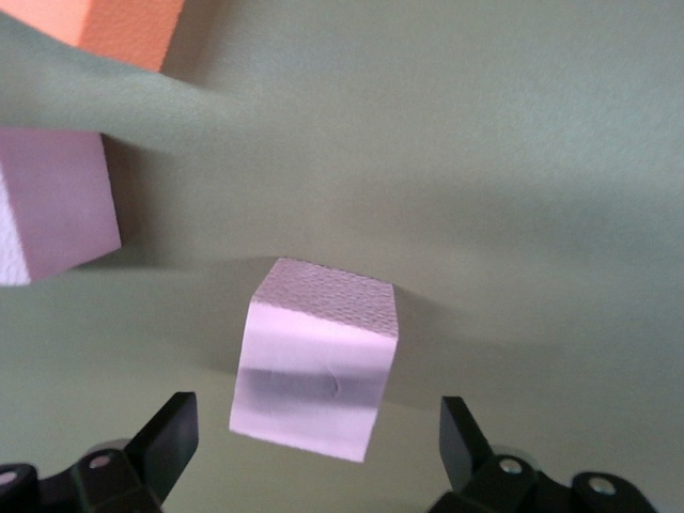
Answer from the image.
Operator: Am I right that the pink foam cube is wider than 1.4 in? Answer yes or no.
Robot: Yes.
